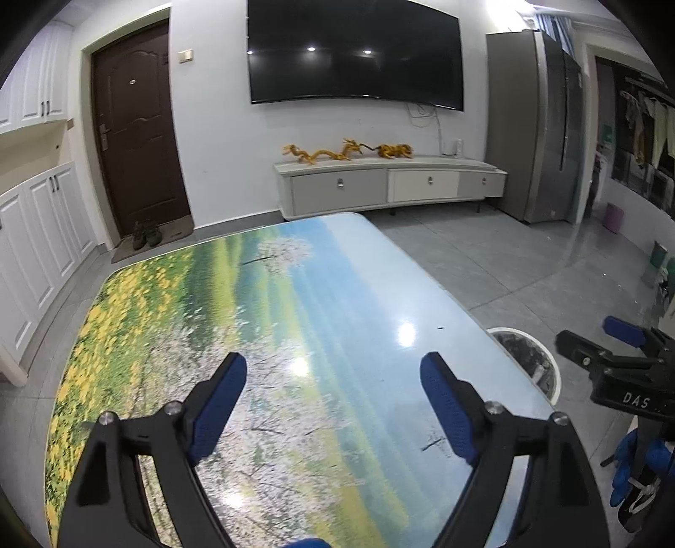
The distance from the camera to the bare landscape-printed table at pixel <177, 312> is 32 cm.
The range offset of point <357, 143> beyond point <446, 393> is 146 cm.
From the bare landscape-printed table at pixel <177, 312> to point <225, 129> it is 142 cm.
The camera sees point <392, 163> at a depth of 141 cm.
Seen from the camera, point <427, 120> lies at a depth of 157 cm.
